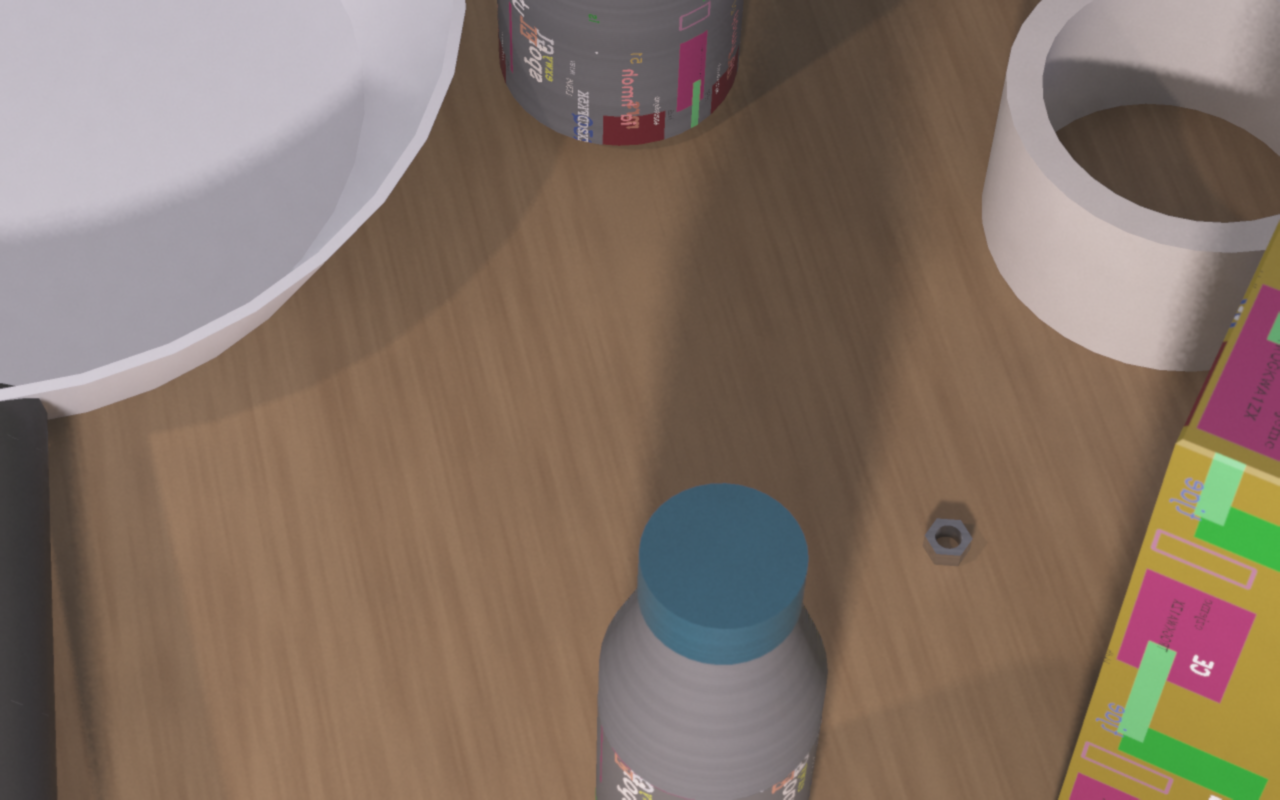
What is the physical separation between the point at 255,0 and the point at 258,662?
19.6cm

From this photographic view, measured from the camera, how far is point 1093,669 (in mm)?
638

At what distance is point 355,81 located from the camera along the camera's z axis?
28.53 inches

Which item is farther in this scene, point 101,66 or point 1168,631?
point 101,66

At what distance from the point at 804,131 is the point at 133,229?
0.564 ft

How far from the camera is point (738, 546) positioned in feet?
1.633

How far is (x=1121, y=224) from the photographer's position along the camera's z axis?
25.54 inches

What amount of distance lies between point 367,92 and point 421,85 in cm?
4.0

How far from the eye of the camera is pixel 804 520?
0.658 m

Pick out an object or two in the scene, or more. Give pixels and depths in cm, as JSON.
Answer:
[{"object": "bottle", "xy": [713, 657], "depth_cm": 49.7}]

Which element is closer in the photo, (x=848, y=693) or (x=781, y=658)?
(x=781, y=658)

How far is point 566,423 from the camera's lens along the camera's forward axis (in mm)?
672

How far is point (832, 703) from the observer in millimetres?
632

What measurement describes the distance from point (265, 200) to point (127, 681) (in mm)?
135

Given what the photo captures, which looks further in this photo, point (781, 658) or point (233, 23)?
point (233, 23)

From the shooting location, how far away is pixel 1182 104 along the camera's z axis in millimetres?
731

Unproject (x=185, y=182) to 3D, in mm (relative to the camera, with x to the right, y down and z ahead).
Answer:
(-114, -54, 705)

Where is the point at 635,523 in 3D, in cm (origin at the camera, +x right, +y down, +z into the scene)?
(-0.1, 2.9, 65.7)
